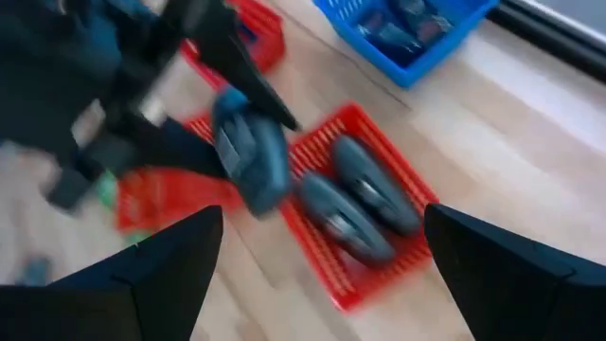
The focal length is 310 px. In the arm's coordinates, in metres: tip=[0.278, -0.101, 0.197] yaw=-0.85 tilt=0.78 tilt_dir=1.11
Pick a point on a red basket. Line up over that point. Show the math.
Red basket: at (352, 280)
Where the gripper would land: (385, 257)
Error right in the image ≈ -0.035 m
Error up in the image ≈ -0.019 m
Image right, in the arm's axes = (cos(yaw), sin(yaw)) = (cos(-0.85), sin(-0.85)) = (0.660, -0.751)
Image up, in the arm's axes = (-sin(yaw), cos(yaw)) = (0.751, 0.660)
Move = error right · image right + error up · image up = -0.035 · (0.660, -0.751) + (-0.019) · (0.751, 0.660) = (-0.037, 0.014) m
Target = tip + move = (0.278, -0.101) + (-0.037, 0.014) = (0.241, -0.087) m
Length of the move = √((-0.037)² + 0.014²) = 0.040 m
Lined up before the move (within 0.02 m)? 0.040 ≥ 0.02, so no
